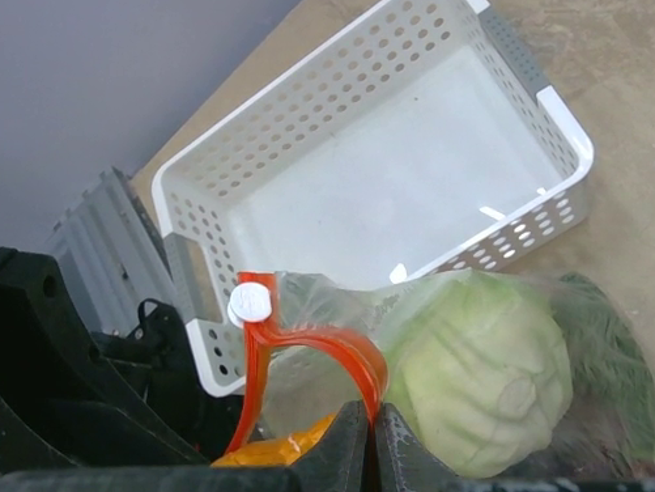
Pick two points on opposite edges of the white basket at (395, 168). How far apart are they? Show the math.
True size: about 30.0 cm
Opposite edges: (184, 317), (539, 69)
Size in the image = sqrt((539 - 184)^2 + (317 - 69)^2) = 433 px
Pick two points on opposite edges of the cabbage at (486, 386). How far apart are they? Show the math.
True size: about 8.3 cm
Opposite edges: (426, 280), (525, 455)
Size in the image = sqrt((525 - 426)^2 + (455 - 280)^2) = 201 px
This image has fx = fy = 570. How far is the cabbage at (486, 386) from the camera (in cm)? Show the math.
Distance from the camera = focal length * true size / size in the image = 570 * 8.3 / 201 = 23.5 cm
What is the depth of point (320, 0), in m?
0.573
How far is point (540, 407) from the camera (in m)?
0.233
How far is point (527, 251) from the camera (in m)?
0.404
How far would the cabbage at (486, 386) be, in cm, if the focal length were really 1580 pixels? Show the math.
Distance from the camera = focal length * true size / size in the image = 1580 * 8.3 / 201 = 65.2 cm
